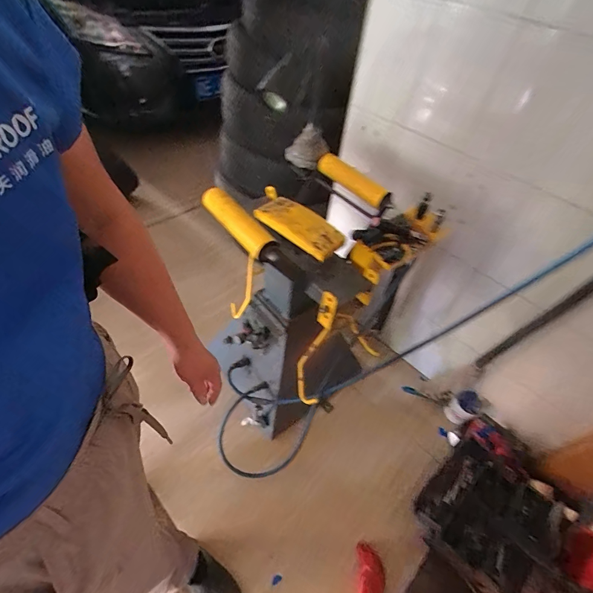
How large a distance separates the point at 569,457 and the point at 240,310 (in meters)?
1.16

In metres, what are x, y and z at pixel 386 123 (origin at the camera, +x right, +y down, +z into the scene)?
(0.266, -0.510, 1.021)

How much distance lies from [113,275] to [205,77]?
192.8cm

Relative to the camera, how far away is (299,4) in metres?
0.68

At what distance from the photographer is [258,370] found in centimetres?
124.4

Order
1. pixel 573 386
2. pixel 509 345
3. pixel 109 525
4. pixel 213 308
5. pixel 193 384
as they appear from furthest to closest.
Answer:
1. pixel 213 308
2. pixel 509 345
3. pixel 573 386
4. pixel 193 384
5. pixel 109 525

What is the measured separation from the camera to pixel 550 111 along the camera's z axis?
0.89 metres

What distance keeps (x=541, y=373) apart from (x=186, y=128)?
2286 mm

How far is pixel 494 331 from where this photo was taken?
3.694 feet

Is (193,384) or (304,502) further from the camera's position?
(304,502)

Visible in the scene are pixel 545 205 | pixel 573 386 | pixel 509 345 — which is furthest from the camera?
pixel 509 345

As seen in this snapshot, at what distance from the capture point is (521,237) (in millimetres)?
946

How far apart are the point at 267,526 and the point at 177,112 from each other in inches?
89.96

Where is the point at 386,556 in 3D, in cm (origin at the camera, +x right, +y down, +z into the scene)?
(27.7, 80.3, 107.0)

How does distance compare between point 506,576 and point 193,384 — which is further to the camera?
point 506,576

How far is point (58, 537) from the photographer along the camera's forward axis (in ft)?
1.10

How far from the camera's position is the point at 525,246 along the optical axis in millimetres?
947

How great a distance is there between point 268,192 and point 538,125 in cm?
78.7

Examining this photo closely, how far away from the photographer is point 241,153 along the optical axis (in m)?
1.34

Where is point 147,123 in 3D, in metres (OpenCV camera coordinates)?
(-0.971, -1.128, 2.259)

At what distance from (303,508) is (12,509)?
1.08 meters

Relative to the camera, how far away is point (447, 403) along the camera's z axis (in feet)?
4.37

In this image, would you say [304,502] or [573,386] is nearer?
[573,386]
